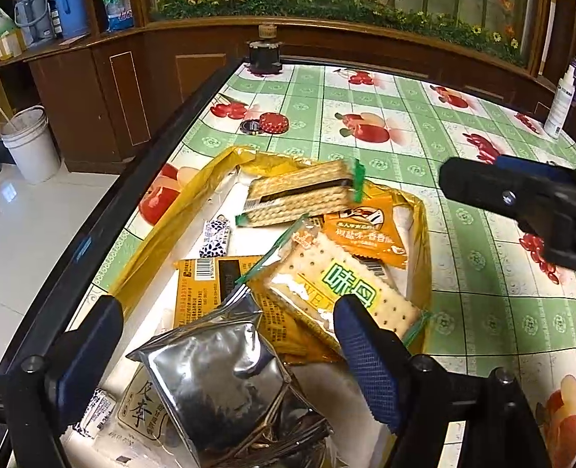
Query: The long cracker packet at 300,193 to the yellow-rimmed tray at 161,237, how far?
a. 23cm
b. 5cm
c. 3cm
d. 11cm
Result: d.
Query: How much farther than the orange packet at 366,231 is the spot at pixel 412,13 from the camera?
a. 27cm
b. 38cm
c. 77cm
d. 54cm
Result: c.
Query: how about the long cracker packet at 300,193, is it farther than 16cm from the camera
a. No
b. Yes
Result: b.
